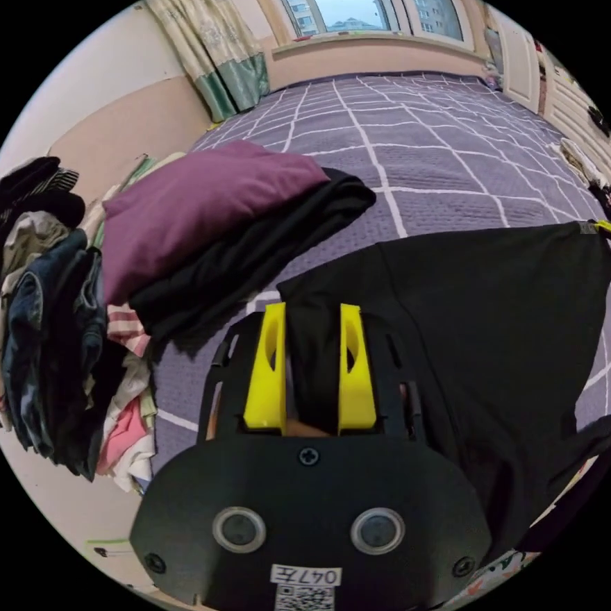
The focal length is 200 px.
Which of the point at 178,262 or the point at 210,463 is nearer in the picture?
the point at 210,463

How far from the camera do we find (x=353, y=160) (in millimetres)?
275

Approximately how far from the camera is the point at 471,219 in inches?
7.20

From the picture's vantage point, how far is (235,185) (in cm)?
16.0

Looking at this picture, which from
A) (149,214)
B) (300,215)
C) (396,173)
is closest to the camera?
(149,214)

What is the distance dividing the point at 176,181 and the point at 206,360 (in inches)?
7.79

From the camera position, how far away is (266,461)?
4.4cm

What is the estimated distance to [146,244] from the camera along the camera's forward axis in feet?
0.418

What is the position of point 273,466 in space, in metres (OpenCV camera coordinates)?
(-0.009, 0.045, 0.043)

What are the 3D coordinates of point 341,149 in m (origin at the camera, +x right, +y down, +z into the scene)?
(0.066, -0.298, 0.300)

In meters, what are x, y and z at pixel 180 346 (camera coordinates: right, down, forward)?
(-0.161, 0.052, 0.218)

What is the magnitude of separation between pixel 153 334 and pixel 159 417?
0.126 metres

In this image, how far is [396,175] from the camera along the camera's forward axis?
237 mm

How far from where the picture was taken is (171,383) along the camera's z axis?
0.200 meters

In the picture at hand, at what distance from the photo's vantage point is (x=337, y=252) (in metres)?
0.210

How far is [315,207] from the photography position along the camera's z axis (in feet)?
0.663

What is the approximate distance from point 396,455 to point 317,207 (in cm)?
22.4

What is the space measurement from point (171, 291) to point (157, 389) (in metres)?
0.156

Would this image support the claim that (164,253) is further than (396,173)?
No

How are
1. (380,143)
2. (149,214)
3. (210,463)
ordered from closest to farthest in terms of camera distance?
1. (210,463)
2. (149,214)
3. (380,143)

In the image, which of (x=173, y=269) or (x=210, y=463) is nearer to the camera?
(x=210, y=463)

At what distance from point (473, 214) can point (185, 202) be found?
0.335 meters

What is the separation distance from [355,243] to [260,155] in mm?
179
